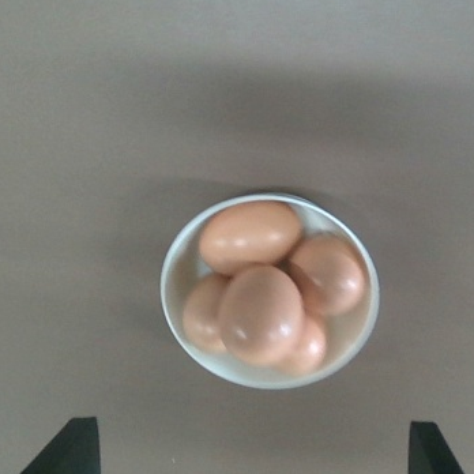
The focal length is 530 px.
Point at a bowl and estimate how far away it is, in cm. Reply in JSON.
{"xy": [184, 267], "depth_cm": 30.2}
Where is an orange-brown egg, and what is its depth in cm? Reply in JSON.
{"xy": [326, 270], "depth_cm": 28.5}
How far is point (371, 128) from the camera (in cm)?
29.8
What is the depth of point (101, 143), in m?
0.304
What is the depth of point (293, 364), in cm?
30.2
